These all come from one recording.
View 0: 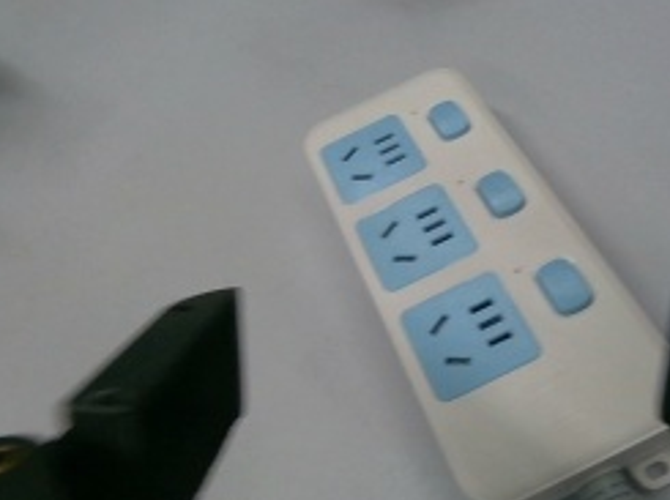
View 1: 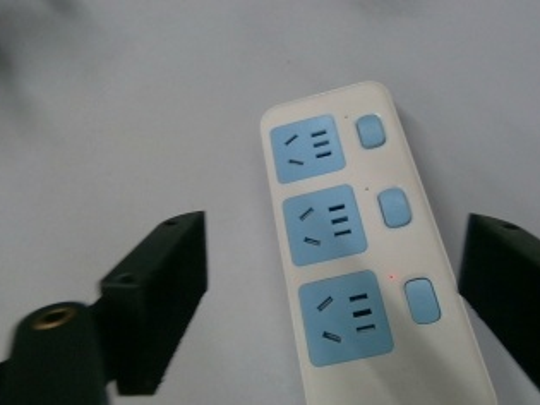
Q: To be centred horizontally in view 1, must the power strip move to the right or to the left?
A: left
